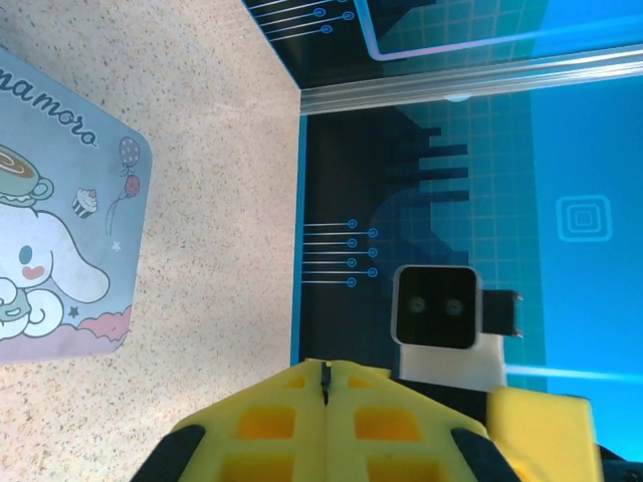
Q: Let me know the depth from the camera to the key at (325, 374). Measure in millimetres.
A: The depth is 82 mm.
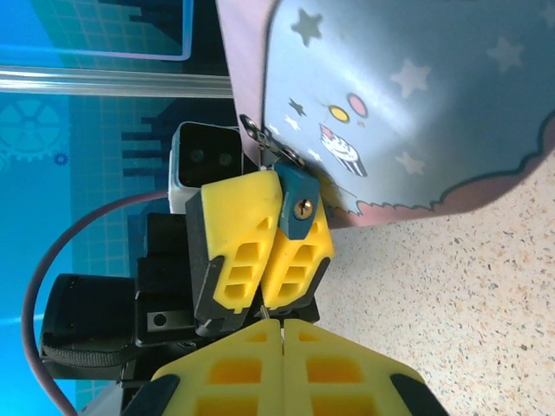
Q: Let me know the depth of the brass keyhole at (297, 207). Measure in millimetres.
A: The depth is 126 mm.
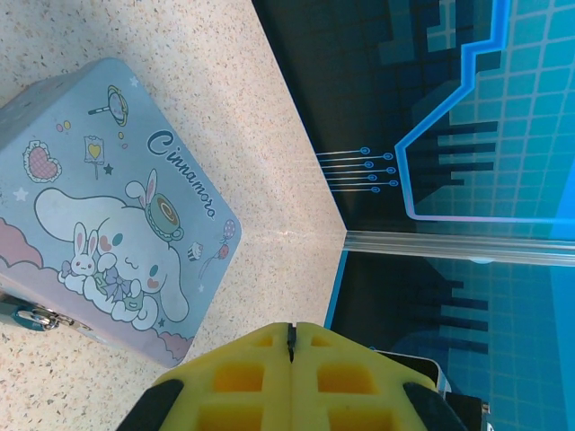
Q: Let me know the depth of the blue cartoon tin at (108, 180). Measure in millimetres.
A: The depth is 196 mm.
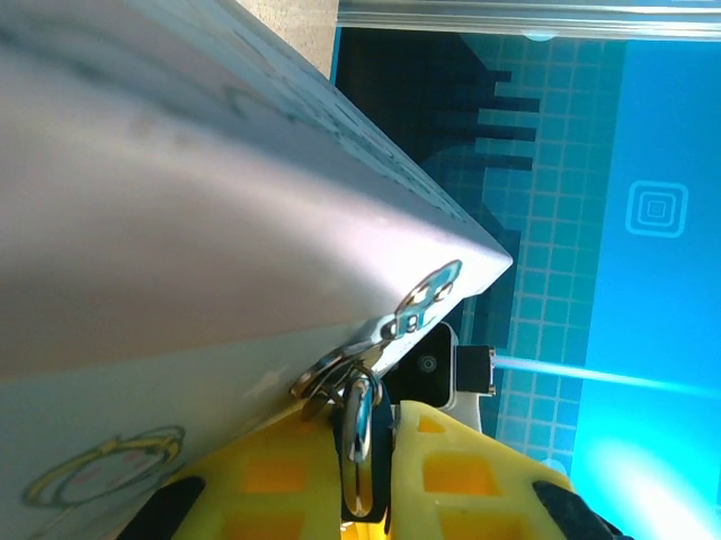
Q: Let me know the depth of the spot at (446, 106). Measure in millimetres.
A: The depth is 657 mm.
